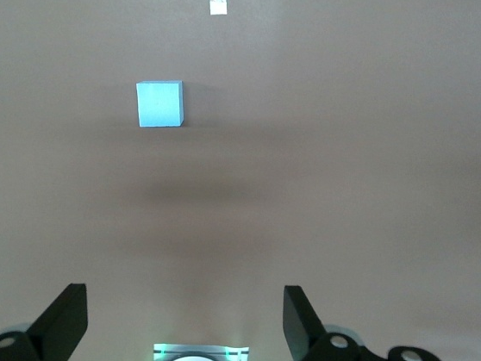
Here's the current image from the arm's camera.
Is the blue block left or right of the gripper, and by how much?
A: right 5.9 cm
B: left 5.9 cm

B

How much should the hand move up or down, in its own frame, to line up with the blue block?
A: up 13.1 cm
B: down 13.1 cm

A

